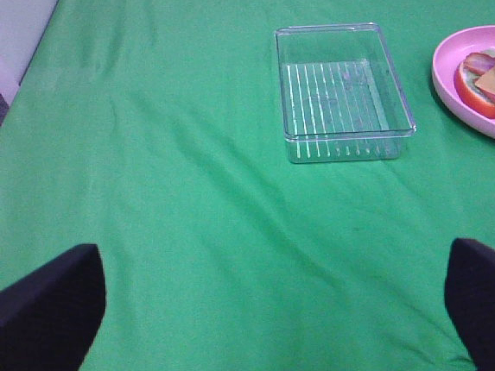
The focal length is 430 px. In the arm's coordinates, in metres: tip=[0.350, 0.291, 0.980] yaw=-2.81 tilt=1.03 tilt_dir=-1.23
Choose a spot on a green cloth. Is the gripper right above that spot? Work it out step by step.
Green cloth: pixel (260, 268)
Going straight down, the gripper lands: below the picture
Offset right in the picture: about -0.011 m
Offset up in the picture: about 0.110 m
Picture right, in the arm's axes = (cos(yaw), sin(yaw)) = (cos(-2.81), sin(-2.81)) = (-0.946, -0.326)
Picture up, in the arm's axes = (-sin(yaw), cos(yaw)) = (0.326, -0.946)
Move = offset right * picture right + offset up * picture up = -0.011 * (-0.946, -0.326) + 0.110 * (0.326, -0.946) = (0.046, -0.100) m
New position = tip + move = (0.350, 0.291) + (0.046, -0.100) = (0.396, 0.191) m
Length of the move = sqrt(0.046^2 + (-0.100)^2) = 0.110 m
Lined up (within 0.02 m)? 0.110 >= 0.02, so no
